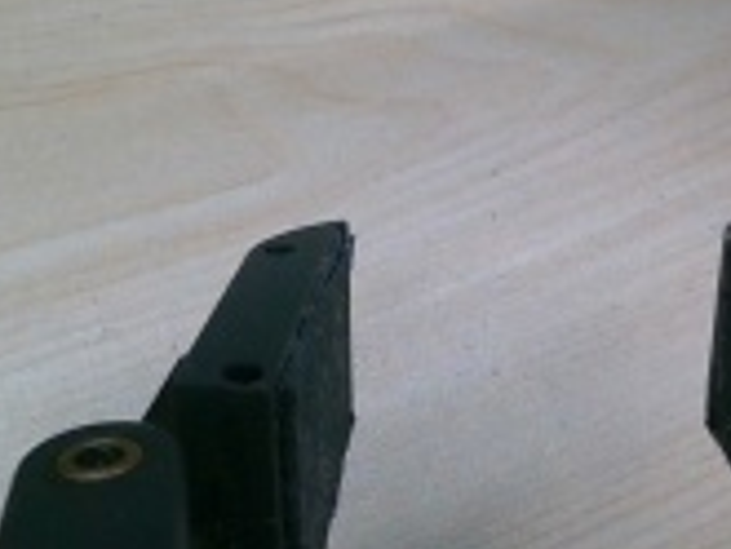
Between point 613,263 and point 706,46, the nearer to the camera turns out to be point 613,263.
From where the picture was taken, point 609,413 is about 0.142m away.
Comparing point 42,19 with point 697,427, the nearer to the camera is point 697,427.
